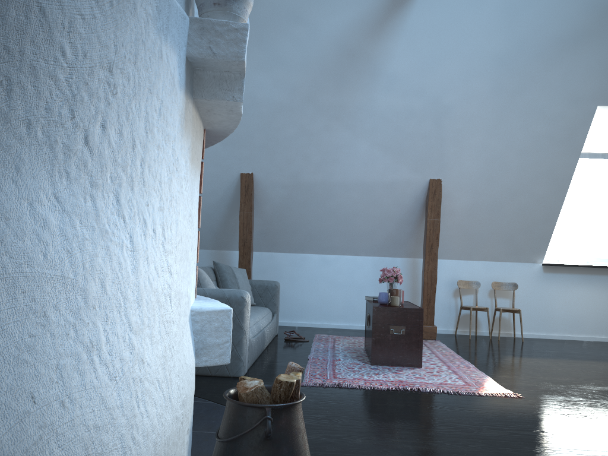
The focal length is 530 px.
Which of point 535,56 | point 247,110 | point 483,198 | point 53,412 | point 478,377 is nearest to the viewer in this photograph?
point 53,412

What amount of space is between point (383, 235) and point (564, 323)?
256 centimetres

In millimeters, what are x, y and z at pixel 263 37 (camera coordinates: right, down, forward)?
(-408, -1911, 5287)

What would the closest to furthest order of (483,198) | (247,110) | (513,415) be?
(513,415) < (247,110) < (483,198)

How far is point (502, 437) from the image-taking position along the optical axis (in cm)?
264

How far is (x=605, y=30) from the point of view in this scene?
5.02m

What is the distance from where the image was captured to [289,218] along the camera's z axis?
6.61 metres

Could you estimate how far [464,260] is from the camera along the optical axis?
6.81 meters

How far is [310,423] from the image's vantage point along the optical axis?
2740 millimetres

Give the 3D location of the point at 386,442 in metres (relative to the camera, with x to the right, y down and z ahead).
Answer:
(0.39, 1.01, 2.49)

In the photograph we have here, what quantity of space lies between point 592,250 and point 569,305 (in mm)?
16683

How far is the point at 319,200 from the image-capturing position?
6.42 metres

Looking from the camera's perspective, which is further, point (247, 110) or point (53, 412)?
point (247, 110)

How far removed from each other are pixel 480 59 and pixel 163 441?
199 inches

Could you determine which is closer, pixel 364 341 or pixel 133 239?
pixel 133 239

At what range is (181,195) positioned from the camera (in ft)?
5.47

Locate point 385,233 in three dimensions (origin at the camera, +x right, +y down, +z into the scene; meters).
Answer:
(1.03, 0.06, 6.64)

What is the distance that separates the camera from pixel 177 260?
1582 millimetres

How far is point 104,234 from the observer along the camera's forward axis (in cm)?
118

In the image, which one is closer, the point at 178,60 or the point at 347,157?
the point at 178,60

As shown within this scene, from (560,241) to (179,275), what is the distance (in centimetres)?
2267

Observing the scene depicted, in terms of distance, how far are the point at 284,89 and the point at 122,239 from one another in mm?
4612

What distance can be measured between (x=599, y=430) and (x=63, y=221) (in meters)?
2.92
